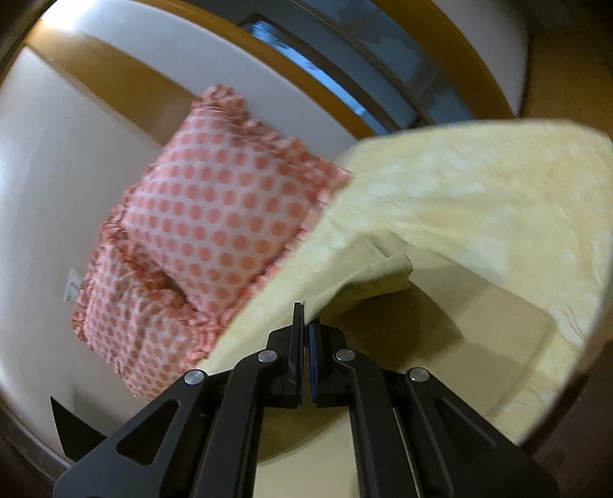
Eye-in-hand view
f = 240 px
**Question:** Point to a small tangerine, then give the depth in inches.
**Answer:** This image doesn't seem to have a small tangerine in it.

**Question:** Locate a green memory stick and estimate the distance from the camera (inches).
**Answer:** I can't tell, because I don't see any green memory stick.

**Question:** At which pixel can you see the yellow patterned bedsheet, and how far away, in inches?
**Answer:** 498,199, 4.9 inches

